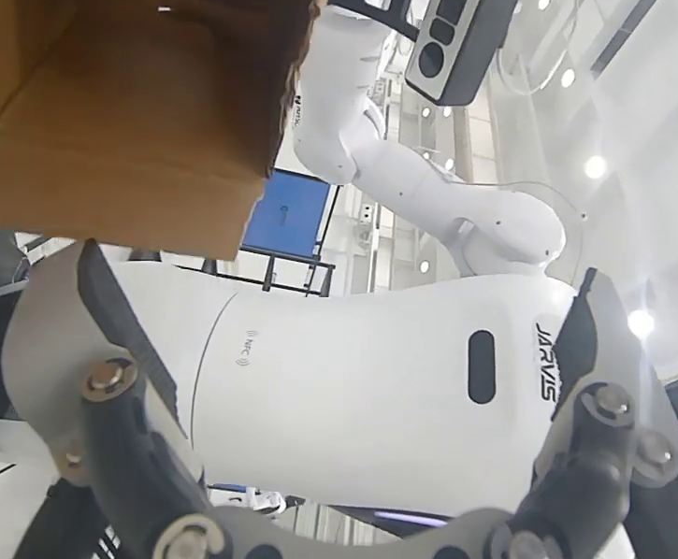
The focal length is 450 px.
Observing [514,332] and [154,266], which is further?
[154,266]

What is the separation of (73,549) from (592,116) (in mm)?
6362

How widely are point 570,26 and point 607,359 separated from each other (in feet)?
23.00

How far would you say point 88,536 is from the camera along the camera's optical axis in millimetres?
80

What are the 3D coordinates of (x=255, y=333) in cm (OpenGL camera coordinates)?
(-8.4, -5.4, -46.0)

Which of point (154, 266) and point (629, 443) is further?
point (154, 266)

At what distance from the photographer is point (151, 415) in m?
0.07

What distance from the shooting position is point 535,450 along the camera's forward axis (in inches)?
13.80

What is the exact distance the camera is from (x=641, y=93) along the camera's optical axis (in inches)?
182.48

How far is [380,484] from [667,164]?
536.3cm

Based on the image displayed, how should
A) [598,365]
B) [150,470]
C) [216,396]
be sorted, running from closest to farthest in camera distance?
1. [150,470]
2. [598,365]
3. [216,396]

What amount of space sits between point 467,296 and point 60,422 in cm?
41.7

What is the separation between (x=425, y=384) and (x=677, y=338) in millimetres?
4842

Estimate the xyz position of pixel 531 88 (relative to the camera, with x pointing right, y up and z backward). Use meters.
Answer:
(2.756, 2.734, -6.072)

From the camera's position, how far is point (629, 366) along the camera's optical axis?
0.09m

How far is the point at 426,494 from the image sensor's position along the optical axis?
0.38 meters

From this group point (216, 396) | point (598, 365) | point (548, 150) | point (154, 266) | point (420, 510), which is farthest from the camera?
point (548, 150)

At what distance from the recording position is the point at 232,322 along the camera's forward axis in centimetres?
46.8

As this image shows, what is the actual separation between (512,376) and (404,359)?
0.320 feet

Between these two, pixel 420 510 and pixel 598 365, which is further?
pixel 420 510

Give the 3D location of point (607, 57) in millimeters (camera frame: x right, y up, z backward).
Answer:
(3342, 2760, -5152)

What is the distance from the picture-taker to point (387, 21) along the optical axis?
0.894ft

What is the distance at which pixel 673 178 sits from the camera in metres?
4.27
